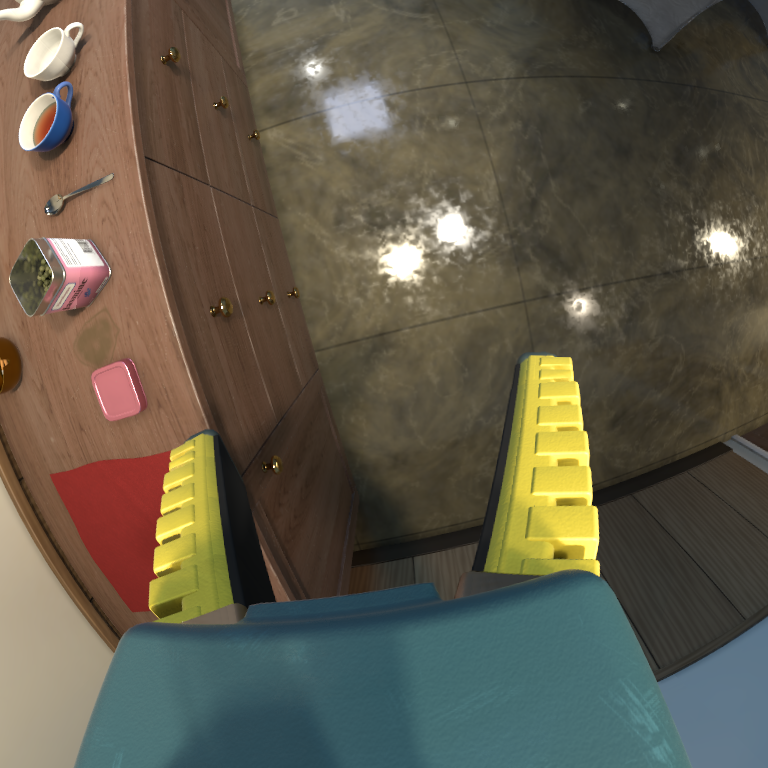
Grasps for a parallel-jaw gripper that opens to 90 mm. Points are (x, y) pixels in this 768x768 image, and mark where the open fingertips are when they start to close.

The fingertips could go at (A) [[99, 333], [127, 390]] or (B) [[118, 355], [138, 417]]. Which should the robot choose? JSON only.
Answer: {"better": "B", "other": "finger_hits_object"}

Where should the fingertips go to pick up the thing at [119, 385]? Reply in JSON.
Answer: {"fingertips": [[108, 359], [133, 418]]}

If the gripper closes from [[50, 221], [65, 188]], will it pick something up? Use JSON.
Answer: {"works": true}

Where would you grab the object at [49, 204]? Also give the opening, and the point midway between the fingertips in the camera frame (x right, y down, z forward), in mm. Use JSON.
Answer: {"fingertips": [[53, 192], [59, 219]], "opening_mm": 49, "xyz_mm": [-476, -259, 394]}

